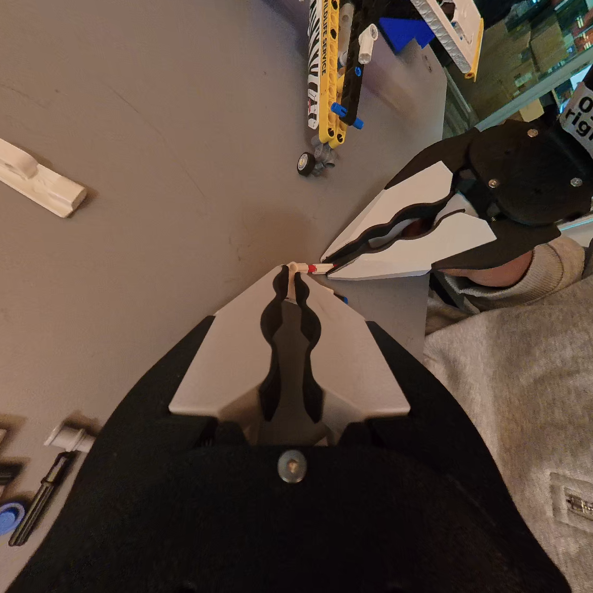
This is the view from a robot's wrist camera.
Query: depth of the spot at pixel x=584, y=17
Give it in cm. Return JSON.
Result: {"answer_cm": 306.6}
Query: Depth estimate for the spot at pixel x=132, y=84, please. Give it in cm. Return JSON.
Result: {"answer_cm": 12.9}
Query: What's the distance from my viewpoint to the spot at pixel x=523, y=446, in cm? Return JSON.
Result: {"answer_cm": 17.0}
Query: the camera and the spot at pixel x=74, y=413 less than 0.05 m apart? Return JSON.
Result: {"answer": false}
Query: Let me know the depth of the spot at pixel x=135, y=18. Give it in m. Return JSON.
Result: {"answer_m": 0.137}
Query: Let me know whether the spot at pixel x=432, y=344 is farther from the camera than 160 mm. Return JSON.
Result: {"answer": true}
